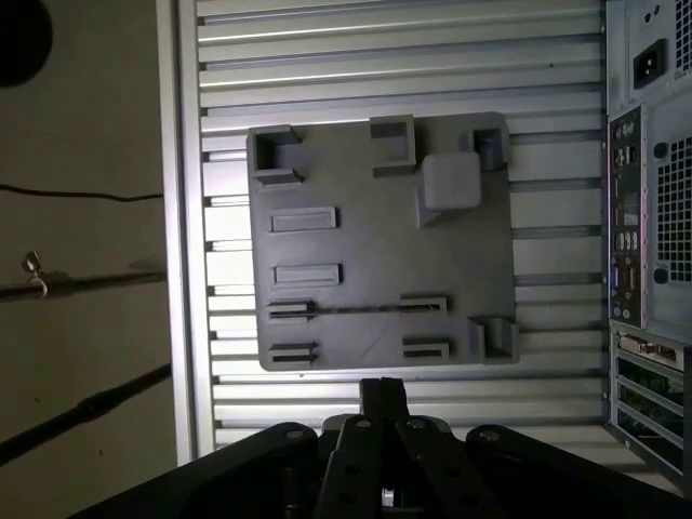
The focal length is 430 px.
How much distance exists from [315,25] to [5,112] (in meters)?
1.34

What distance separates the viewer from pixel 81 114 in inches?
48.24

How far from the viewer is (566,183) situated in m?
0.35

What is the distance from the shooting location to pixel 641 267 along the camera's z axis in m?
0.29

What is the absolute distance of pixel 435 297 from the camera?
1.164 ft

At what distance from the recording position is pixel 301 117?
367 millimetres

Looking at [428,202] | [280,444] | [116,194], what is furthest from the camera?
[116,194]

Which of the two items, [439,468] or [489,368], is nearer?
[439,468]

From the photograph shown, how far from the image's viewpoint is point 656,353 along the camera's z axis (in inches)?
11.07

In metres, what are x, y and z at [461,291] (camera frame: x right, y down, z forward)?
(0.095, 0.023, 0.353)

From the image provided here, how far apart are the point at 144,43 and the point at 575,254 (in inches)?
51.20

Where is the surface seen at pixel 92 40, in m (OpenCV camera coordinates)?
(-0.730, -0.642, 1.214)

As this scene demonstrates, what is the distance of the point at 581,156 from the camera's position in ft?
1.14

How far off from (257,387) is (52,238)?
3.909 feet

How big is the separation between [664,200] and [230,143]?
0.33m

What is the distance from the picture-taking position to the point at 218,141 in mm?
374

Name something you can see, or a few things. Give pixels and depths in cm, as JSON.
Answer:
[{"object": "case", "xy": [649, 216], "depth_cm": 28.6}]

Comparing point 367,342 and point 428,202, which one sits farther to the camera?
point 367,342
